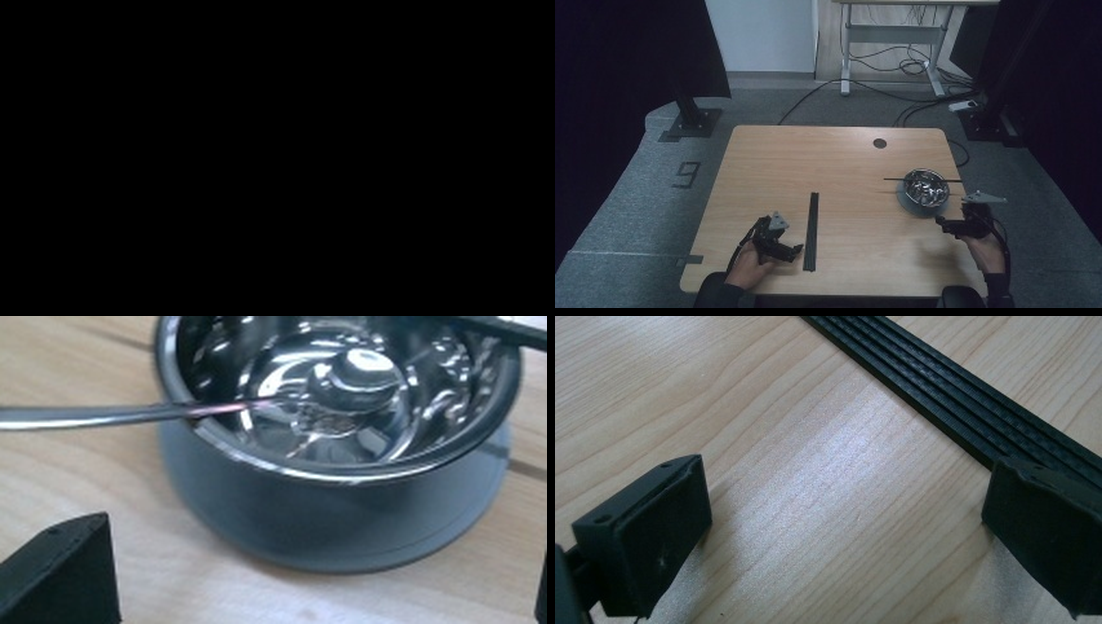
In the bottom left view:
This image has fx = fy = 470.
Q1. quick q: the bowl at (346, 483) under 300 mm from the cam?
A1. yep

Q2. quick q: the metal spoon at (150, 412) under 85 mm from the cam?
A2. nope

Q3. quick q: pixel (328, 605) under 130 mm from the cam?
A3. nope

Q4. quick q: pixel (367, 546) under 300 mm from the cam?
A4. yep

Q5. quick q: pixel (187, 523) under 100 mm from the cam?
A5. nope

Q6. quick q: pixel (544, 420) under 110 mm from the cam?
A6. nope

